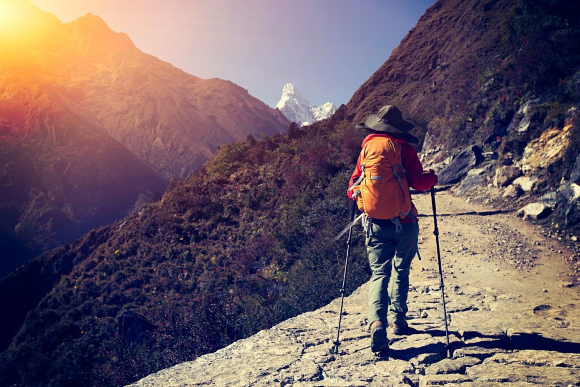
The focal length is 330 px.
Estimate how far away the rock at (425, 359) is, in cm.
311.1
